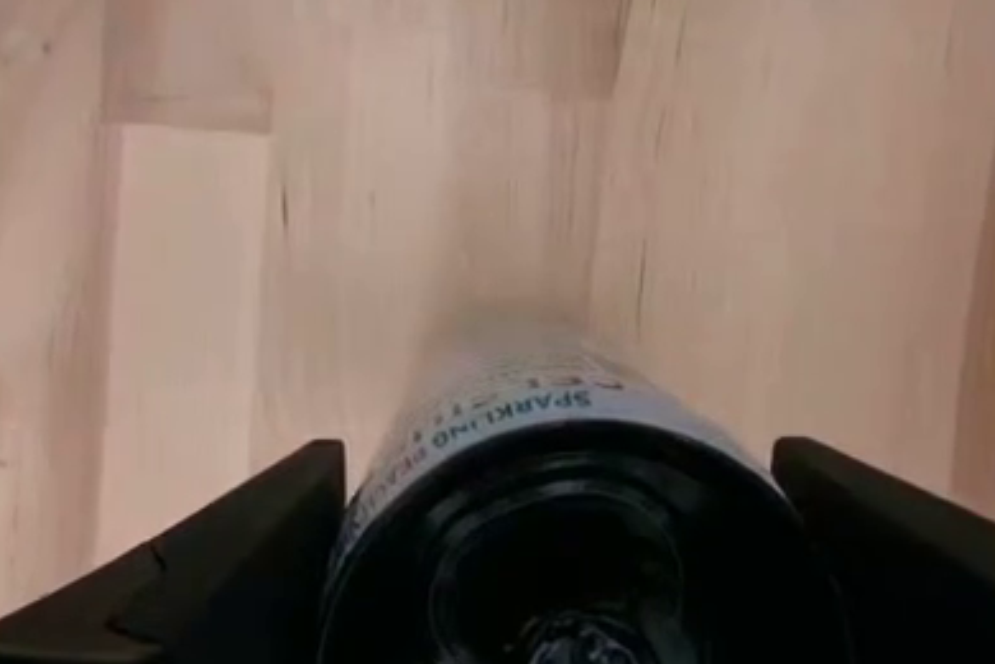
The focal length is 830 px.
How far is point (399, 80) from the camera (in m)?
0.226
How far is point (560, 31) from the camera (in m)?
0.226
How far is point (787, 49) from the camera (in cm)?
22.9
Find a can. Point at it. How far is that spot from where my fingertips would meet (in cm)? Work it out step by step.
Where the fingertips would meet: at (574, 469), depth ~ 10.9 cm
Can: at (585, 616), depth ~ 8.1 cm
Ahead = object depth - fingertip depth = 8.1 - 10.9 = -2.8 cm
Right of the fingertips ~ -0.2 cm
Down from the fingertips ~ 1.0 cm
Total distance = sqrt(ahead**2 + right**2 + down**2) = sqrt((-2.8)**2 + (-0.2)**2 + 1.0**2) = 3.0 cm
